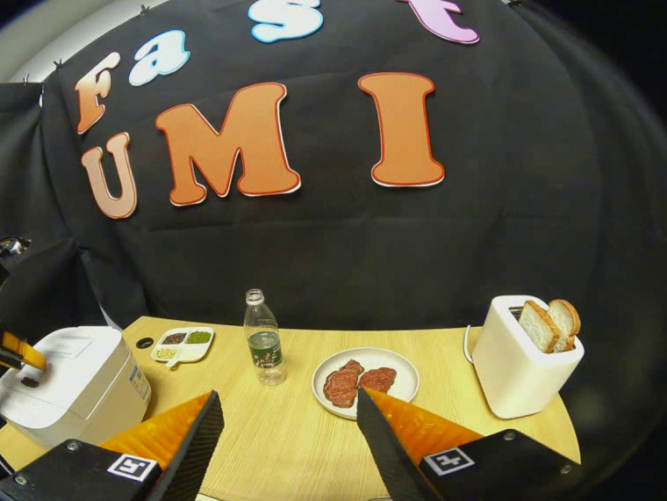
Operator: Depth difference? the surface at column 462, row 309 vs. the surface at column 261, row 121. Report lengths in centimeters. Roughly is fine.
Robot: 11
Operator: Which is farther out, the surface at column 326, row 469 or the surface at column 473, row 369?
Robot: surface at column 473, row 369
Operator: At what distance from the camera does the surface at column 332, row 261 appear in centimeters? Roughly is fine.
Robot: 66
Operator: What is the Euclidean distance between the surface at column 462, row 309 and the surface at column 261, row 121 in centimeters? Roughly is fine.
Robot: 70
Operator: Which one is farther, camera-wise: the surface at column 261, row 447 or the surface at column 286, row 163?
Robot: surface at column 286, row 163
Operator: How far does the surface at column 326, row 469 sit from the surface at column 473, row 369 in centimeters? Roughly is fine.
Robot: 36
